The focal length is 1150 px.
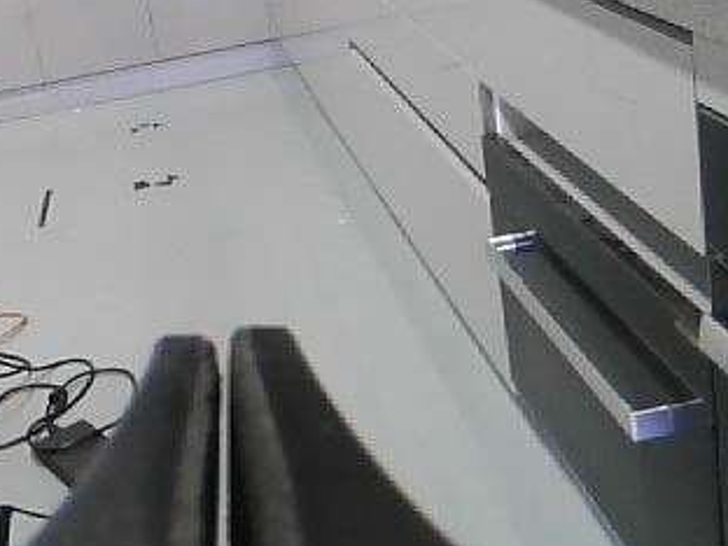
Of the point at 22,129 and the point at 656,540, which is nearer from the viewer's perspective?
the point at 656,540

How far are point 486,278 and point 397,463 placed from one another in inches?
12.02

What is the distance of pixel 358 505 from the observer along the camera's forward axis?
8.6 centimetres

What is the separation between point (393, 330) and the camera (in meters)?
2.16

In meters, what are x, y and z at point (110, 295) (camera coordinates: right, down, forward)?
(-0.537, 0.052, 2.440)

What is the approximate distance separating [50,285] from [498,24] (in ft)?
4.90

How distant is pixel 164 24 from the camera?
3.77m

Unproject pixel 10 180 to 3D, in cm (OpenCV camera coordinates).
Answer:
(-101.0, -25.6, 321.6)

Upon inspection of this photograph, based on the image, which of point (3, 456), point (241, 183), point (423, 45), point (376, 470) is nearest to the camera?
point (376, 470)

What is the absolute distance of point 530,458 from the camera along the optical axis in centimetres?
177.3

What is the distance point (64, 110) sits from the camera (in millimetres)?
3803

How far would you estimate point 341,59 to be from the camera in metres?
2.61

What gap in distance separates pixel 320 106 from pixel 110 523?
126.19 inches

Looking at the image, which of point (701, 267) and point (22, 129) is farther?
point (22, 129)

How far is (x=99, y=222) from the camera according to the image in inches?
111.64

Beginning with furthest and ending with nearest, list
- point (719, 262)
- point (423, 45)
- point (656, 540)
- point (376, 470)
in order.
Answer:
point (423, 45), point (656, 540), point (719, 262), point (376, 470)

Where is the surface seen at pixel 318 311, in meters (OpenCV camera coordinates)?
(-0.088, 0.075, 2.260)

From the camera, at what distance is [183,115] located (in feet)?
11.71

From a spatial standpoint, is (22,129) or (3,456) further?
(22,129)

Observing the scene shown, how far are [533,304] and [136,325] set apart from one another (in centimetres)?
110.7

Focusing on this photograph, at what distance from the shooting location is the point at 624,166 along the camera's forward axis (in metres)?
1.08

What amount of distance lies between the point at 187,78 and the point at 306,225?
1.41m

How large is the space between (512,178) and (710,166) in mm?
563
